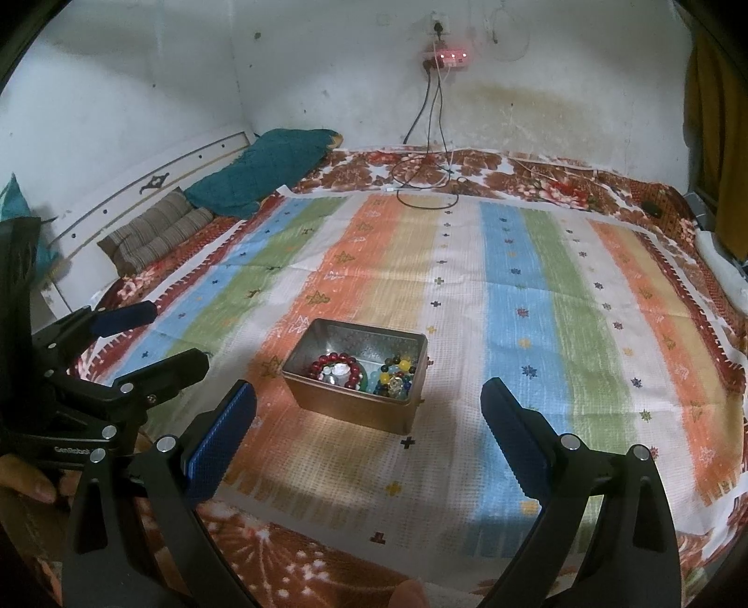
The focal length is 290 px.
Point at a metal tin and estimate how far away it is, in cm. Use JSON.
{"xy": [367, 343], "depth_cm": 35.1}
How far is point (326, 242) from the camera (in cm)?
62.4
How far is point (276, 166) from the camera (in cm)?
91.2
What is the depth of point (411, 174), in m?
0.899
